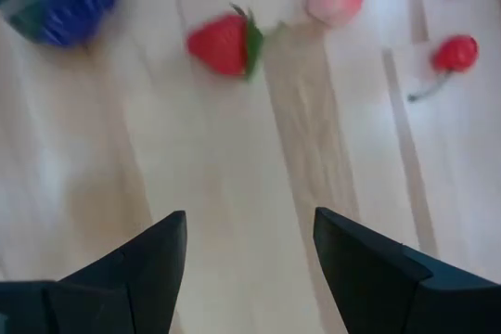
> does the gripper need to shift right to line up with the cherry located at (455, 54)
yep
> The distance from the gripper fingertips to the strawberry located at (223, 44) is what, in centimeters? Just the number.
9.4
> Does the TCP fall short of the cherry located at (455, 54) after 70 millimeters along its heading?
yep
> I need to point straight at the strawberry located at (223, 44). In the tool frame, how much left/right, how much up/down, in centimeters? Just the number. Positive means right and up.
(-0.9, 6.3)
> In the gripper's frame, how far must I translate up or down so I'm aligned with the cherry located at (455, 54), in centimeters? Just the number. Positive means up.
6.1
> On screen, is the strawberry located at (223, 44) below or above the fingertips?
above
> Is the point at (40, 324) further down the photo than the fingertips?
yep
